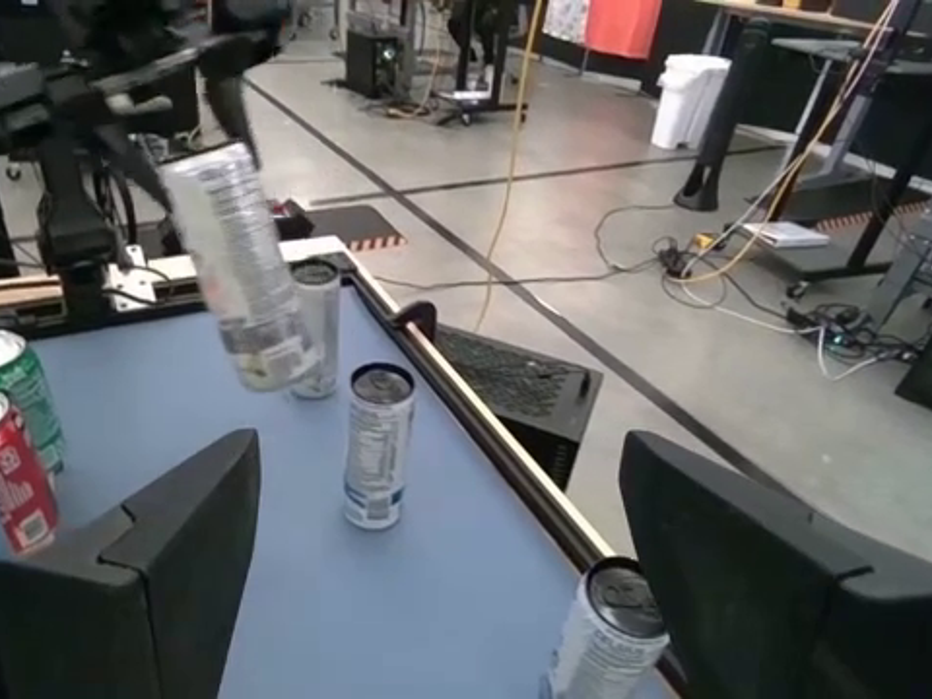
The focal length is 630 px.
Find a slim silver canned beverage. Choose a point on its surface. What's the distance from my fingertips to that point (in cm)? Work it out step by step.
Where the fingertips would meet: pixel (451, 459), depth ~ 10.9 cm
Slim silver canned beverage: pixel (379, 414), depth ~ 50.7 cm
Ahead = object depth - fingertip depth = 50.7 - 10.9 = 39.8 cm
Right of the fingertips ~ -1.9 cm
Down from the fingertips ~ 3.2 cm
Straight-line distance = sqrt(ahead**2 + right**2 + down**2) = sqrt(39.8**2 + (-1.9)**2 + 3.2**2) = 40.0 cm
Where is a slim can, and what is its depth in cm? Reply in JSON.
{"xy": [612, 643], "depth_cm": 35.8}
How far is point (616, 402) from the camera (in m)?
2.14
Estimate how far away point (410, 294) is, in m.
2.67
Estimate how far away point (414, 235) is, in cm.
316.8
